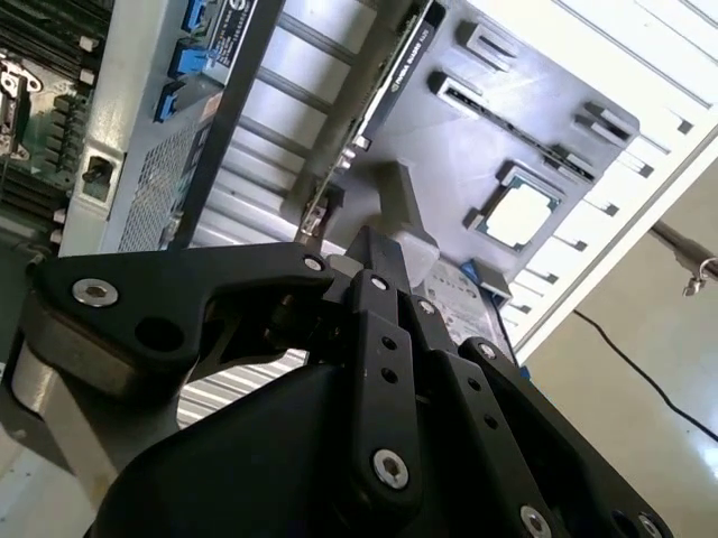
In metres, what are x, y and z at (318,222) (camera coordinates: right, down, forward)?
(-0.028, -0.032, 0.311)

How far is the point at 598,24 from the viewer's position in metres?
0.310

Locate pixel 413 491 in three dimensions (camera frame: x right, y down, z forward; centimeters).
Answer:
(0.8, 3.1, 6.0)

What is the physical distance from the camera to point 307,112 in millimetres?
340

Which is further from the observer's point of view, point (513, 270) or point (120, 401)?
point (513, 270)

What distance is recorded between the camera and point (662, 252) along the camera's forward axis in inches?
55.35

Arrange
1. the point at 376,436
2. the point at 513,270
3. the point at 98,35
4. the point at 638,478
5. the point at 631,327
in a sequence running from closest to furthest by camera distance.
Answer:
1. the point at 376,436
2. the point at 98,35
3. the point at 513,270
4. the point at 631,327
5. the point at 638,478

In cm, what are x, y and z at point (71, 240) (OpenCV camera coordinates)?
(-13.2, -1.3, 20.3)

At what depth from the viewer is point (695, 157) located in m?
0.358

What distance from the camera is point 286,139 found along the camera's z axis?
0.352 m

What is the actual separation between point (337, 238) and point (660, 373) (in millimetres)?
1794

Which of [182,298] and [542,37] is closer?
[182,298]

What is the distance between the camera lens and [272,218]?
386 millimetres

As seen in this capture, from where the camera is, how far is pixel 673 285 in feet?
4.832

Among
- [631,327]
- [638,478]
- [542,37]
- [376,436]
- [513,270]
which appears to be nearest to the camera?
[376,436]

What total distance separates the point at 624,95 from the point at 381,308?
1.086 feet

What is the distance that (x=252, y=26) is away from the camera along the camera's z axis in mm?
293

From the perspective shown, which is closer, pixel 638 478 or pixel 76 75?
pixel 76 75

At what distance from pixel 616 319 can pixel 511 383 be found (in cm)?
168.0

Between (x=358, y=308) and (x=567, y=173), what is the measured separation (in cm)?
29.0

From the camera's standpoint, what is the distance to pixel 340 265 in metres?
0.130

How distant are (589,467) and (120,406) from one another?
0.282ft
